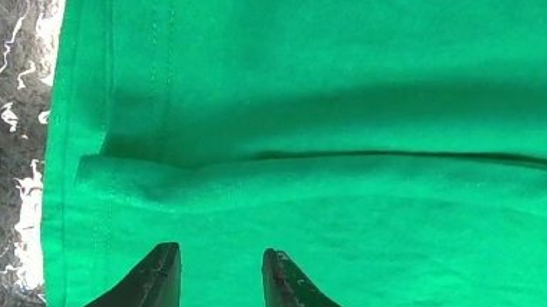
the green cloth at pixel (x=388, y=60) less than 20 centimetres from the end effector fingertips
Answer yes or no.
Yes.

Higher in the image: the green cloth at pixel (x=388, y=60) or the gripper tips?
The green cloth at pixel (x=388, y=60).

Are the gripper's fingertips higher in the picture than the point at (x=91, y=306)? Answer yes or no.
Yes.

